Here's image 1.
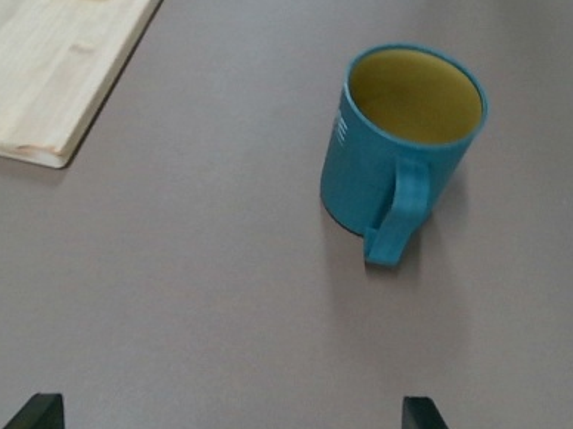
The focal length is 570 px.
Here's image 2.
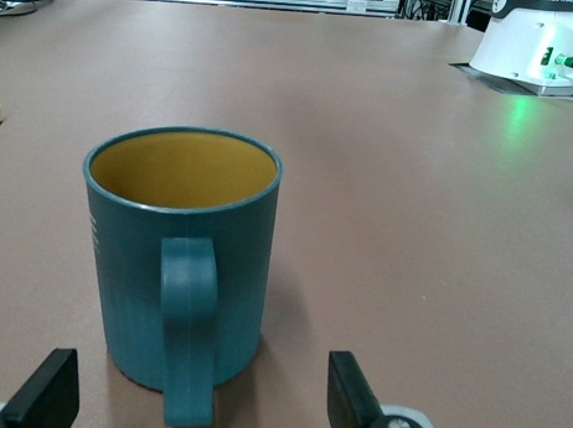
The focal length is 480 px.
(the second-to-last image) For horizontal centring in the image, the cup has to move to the left.
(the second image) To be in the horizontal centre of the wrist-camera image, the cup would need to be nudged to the right.
